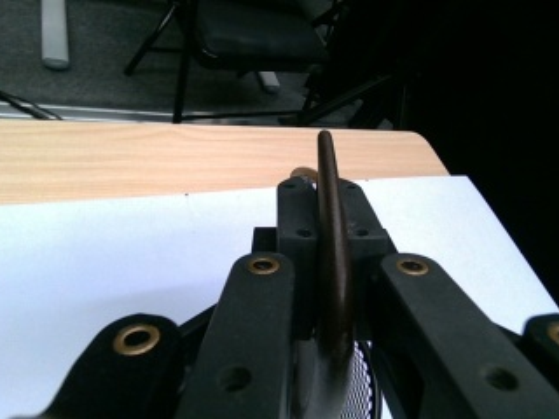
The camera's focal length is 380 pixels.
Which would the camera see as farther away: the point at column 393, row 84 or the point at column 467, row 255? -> I think the point at column 393, row 84.
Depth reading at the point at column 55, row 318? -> The point at column 55, row 318 sits about 235 millimetres away.
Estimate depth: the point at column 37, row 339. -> About 225 millimetres from the camera.
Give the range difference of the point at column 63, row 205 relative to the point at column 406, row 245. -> Looks like -114 millimetres.
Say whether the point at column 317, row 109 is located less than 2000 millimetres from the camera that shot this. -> yes
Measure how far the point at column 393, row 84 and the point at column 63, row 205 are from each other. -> It comes to 1272 millimetres.
